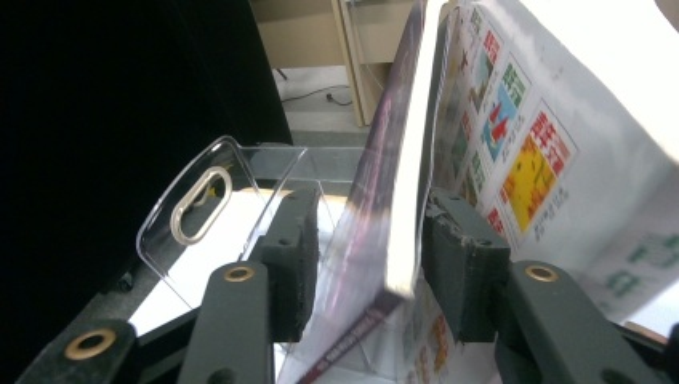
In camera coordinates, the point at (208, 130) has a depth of 1518 mm.
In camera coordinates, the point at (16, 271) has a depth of 945 mm.
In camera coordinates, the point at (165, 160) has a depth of 1344 mm.
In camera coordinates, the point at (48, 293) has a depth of 1027 mm.
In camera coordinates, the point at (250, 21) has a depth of 1178 mm.
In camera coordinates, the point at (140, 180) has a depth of 1252 mm.
